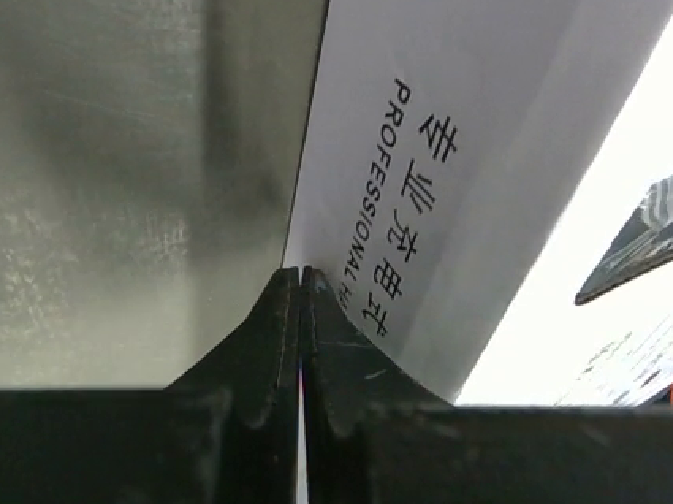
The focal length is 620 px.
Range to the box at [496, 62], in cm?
approximately 8.4 centimetres
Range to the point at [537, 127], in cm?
approximately 8.2 centimetres
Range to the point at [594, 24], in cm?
approximately 7.1 centimetres
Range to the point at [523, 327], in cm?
approximately 10.8 centimetres
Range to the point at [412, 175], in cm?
approximately 10.6 centimetres
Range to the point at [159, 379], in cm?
approximately 17.4 centimetres
